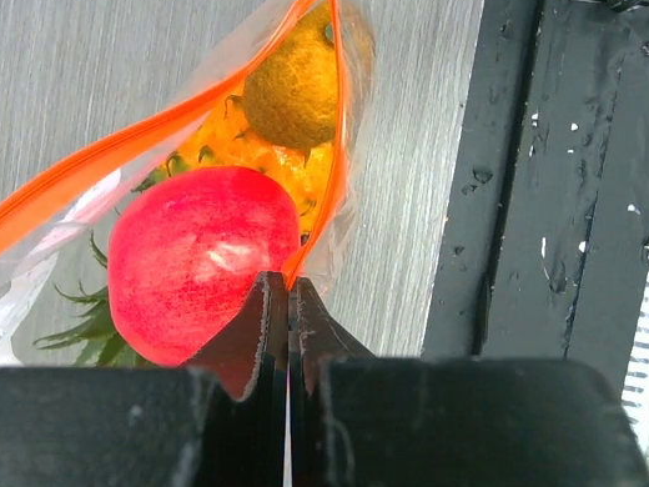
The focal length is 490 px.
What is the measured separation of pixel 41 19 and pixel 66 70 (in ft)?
0.150

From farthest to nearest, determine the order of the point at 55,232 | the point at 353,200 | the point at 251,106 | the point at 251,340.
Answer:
the point at 353,200 > the point at 251,106 > the point at 55,232 > the point at 251,340

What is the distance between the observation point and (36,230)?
0.136 meters

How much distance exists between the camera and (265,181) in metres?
0.170

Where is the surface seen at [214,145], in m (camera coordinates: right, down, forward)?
(-0.048, -0.043, 0.209)

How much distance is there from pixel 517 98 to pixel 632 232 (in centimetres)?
12.6

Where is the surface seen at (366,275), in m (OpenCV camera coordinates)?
(0.031, 0.023, 0.368)

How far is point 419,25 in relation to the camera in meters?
0.358

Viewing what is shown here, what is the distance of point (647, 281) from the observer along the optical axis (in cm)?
36.1

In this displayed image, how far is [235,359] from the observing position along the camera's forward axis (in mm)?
83

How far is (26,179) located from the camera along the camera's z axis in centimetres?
36.7

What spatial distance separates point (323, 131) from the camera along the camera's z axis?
0.180 metres

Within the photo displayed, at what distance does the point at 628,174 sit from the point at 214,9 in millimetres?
326

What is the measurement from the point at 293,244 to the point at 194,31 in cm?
26.7

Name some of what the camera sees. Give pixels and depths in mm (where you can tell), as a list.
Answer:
- round red fruit (196,277): 151 mm
- thin orange-red zipper strip (184,121): 127 mm
- dull orange ball (290,90): 166 mm
- yellow-orange pineapple (258,165)

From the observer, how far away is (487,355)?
369 millimetres

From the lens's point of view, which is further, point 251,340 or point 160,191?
point 160,191

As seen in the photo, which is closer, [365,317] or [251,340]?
[251,340]
